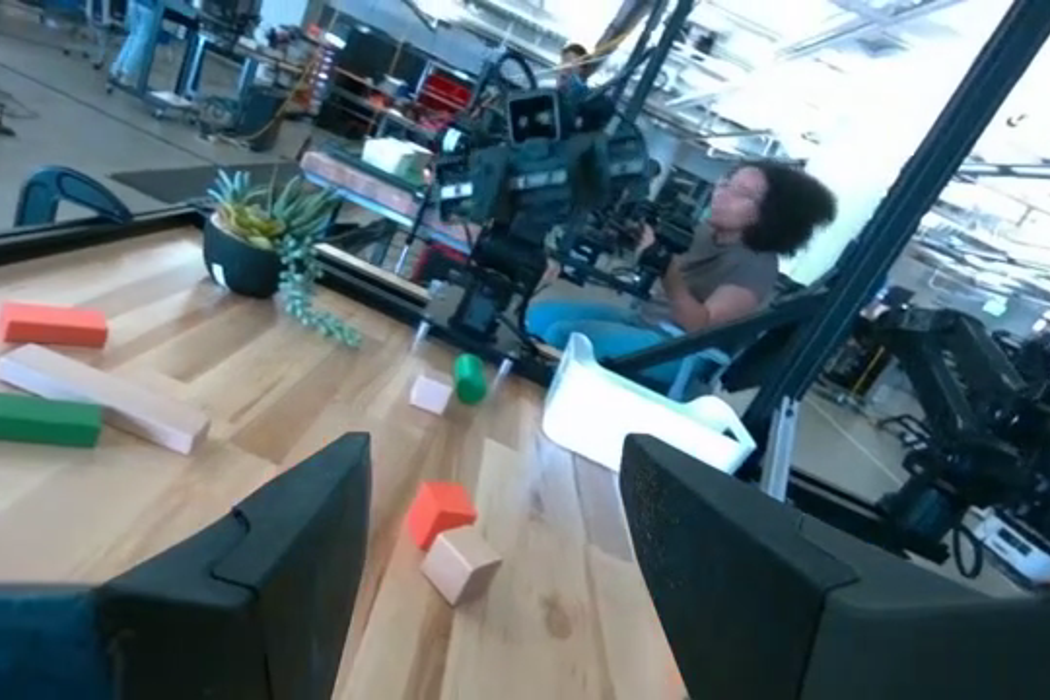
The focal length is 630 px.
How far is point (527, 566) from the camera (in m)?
0.423
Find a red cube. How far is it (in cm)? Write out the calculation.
Pixel: (442, 510)
Endpoints: (406, 526), (467, 491)
Span in the image = √((467 − 406)² + (526 − 491)²) = 70 px
Physical span ≈ 4.5 cm
Depth = focal length × physical span ÷ span in the image = 630 × 4.5 ÷ 70 = 40.5 cm
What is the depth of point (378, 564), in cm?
36.5
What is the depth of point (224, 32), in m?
4.432
